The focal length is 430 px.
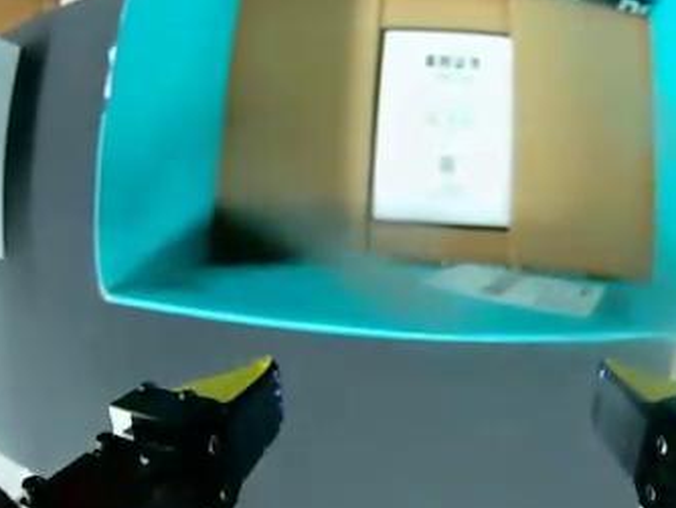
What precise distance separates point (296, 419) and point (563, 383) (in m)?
0.246

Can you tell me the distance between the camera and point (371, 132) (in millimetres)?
344

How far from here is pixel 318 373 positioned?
1.231ft

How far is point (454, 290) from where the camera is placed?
0.262m

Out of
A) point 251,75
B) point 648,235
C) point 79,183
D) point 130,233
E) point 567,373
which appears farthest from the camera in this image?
point 79,183

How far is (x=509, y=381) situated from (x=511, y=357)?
0.023 m

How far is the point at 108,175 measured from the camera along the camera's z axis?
0.764 ft

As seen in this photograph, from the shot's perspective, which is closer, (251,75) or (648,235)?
(648,235)

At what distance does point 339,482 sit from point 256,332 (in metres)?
0.168

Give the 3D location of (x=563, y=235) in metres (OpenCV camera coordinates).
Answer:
(0.181, -0.013, 0.313)

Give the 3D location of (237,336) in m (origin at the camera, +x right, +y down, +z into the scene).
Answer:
(-0.096, 0.077, 0.390)

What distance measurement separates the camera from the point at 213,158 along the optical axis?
0.364 meters

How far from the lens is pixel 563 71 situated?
0.297 meters

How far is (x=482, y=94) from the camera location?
319mm

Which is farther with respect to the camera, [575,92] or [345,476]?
[345,476]

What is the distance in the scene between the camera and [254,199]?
14.58 inches

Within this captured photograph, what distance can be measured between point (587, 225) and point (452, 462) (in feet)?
0.813
